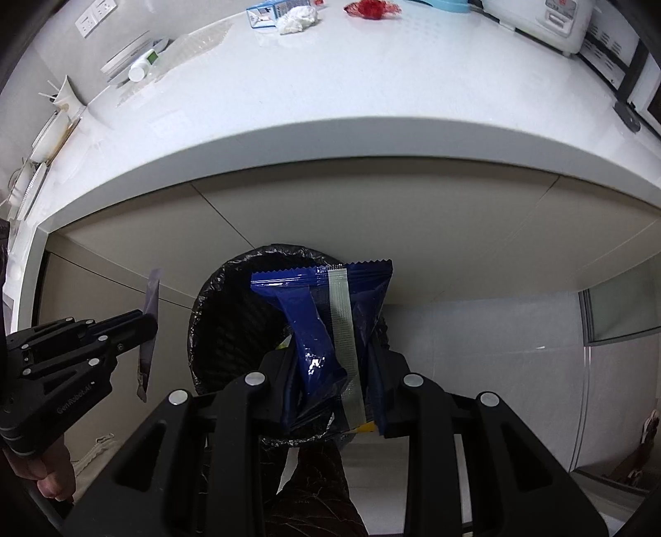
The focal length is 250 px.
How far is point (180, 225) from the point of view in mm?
302

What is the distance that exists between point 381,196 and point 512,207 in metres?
0.160

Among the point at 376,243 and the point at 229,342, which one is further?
the point at 229,342

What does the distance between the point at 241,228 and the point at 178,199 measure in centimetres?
9.4

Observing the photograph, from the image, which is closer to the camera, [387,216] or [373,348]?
[373,348]

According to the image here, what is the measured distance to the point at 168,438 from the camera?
0.044 metres

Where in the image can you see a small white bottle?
(141, 67)

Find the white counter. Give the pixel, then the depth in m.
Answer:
[372, 94], 0.143 m

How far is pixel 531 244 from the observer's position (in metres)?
0.332

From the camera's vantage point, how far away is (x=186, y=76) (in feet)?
0.682

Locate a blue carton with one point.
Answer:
[264, 14]

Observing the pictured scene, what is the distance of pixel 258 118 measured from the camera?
0.484 feet

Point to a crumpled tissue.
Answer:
(295, 21)

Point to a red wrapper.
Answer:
(369, 8)

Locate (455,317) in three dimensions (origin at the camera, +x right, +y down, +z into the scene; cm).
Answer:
(44.4, 17.9, 86.7)

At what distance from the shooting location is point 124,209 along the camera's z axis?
0.809ft

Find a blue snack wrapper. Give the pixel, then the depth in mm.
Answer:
[322, 322], 101 mm

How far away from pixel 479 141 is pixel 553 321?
111.0cm

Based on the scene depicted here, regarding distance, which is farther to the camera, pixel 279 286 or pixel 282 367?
pixel 279 286

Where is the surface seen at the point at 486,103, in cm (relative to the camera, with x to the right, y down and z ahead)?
(11.0, -12.1, 13.3)

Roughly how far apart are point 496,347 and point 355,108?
3.252ft

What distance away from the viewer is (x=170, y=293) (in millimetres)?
677

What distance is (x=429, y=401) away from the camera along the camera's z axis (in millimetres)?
63
